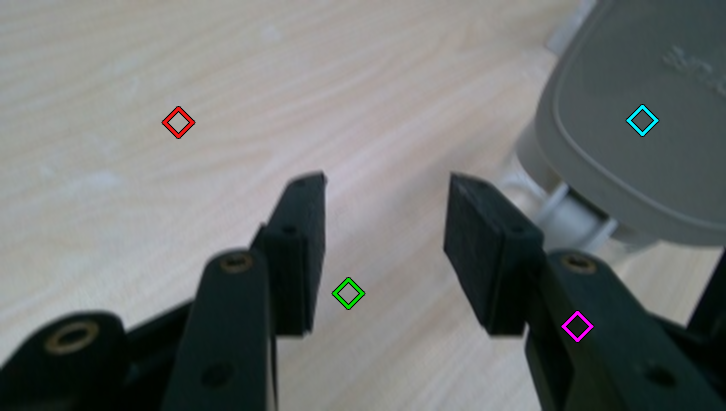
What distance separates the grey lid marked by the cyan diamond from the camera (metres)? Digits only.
0.101
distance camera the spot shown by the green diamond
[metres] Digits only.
0.193
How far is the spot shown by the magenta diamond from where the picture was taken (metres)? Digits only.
0.060
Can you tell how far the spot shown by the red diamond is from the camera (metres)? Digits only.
0.234
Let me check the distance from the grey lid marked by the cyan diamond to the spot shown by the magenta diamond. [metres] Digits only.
0.072
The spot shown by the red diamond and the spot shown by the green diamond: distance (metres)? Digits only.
0.152
